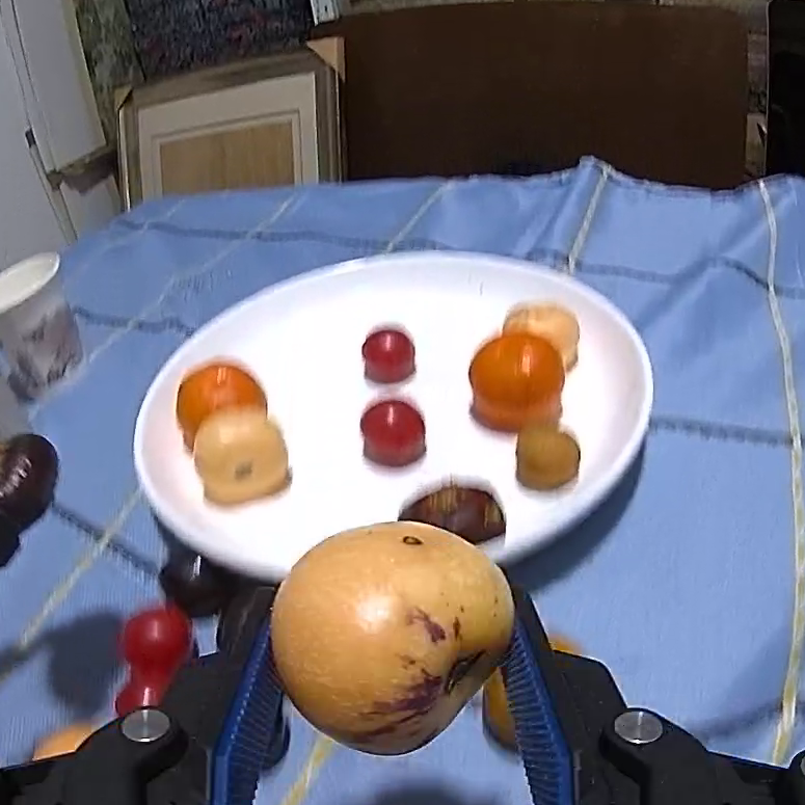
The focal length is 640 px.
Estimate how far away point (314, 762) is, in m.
0.20
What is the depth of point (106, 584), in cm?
27.7
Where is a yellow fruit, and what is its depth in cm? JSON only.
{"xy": [391, 636], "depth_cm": 9.1}
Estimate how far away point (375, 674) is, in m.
0.09
